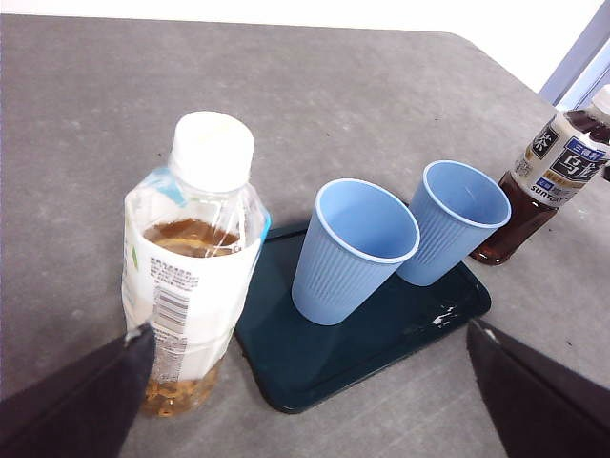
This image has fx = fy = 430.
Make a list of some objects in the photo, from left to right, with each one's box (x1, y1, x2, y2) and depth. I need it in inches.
1. clear plastic bottle: [122, 112, 271, 416], 7.0 in
2. black tray: [236, 224, 491, 413], 13.5 in
3. light blue cup: [292, 178, 419, 325], 14.6 in
4. light blue cup: [396, 160, 511, 286], 16.8 in
5. dark brown bottle: [470, 85, 610, 265], 14.5 in

